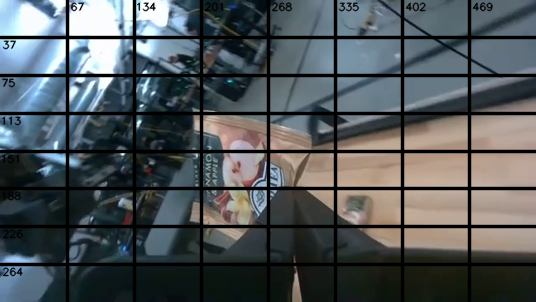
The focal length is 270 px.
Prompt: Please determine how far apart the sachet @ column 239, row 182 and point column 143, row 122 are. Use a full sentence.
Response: The distance of the sachet @ column 239, row 182 from point column 143, row 122 is about 5.49 metres.

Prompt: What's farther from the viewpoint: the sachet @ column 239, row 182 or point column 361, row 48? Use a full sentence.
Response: Of the sachet @ column 239, row 182 and point column 361, row 48, the one sitting further away is point column 361, row 48.

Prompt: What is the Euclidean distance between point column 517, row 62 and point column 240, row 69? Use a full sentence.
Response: The segment joining point column 517, row 62 and point column 240, row 69 has a length of 4.55 metres.

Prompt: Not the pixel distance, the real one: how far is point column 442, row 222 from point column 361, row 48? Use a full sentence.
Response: Between point column 442, row 222 and point column 361, row 48, the distance is 2.34 metres.

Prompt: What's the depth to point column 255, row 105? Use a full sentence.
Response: From the viewpoint of this photo, point column 255, row 105 is 4.40 metres away.

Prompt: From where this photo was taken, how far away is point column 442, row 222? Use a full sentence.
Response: The camera's distance to point column 442, row 222 comes out to 0.32 metres.

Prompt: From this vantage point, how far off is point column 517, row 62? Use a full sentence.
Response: The distance from the camera to point column 517, row 62 is 1.18 metres.

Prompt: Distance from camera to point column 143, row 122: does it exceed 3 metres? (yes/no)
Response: Yes

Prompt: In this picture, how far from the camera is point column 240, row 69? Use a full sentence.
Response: Relative to the camera, point column 240, row 69 sits at a depth of 5.26 metres.

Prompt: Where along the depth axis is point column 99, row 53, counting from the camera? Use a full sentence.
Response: The distance between the lens and point column 99, row 53 is 4.68 metres.

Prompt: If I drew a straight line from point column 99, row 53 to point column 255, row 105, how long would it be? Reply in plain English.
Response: Straight-line distance, point column 99, row 53 to point column 255, row 105: 2.92 metres.

